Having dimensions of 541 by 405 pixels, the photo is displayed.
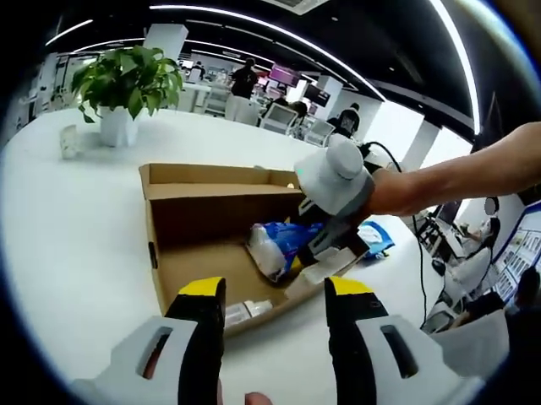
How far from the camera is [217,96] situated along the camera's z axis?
2.52m

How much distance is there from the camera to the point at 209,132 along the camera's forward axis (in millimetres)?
667

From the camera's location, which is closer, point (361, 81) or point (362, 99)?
point (361, 81)

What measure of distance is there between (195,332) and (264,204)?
0.23 metres

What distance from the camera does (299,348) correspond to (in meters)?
0.17

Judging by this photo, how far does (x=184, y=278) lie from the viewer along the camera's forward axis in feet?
0.64

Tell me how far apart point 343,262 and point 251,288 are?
141 millimetres

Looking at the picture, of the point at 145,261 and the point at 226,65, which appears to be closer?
the point at 145,261

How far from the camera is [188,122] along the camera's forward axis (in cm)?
68.4

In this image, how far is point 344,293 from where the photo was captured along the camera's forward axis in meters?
0.09

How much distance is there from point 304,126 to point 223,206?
345.3 cm

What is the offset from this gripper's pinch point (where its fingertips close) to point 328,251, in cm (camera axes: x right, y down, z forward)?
(6.7, 1.2, 8.7)

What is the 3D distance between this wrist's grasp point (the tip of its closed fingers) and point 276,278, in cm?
12.9

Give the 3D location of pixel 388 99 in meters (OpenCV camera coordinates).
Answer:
(3.574, -3.283, 4.208)

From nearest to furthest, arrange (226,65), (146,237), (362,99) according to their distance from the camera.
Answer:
(146,237) → (226,65) → (362,99)

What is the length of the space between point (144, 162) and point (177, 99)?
0.22m

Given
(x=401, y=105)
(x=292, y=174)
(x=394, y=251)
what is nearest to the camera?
(x=292, y=174)

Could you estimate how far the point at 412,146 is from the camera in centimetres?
372.8

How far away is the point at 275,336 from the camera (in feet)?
0.59

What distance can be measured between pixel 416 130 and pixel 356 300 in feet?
18.48

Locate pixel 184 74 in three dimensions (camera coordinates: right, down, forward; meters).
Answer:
(-2.726, -3.725, 3.727)

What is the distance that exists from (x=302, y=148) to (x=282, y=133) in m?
1.96

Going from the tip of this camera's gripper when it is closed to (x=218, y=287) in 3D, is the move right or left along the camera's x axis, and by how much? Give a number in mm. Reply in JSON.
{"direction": "left", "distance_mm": 33}

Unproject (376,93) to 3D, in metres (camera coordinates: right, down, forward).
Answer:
(3.144, -3.419, 4.232)

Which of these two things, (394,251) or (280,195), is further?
(394,251)

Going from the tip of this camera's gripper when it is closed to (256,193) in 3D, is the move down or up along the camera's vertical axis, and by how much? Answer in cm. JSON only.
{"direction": "up", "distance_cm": 6.1}

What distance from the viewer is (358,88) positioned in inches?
195.26
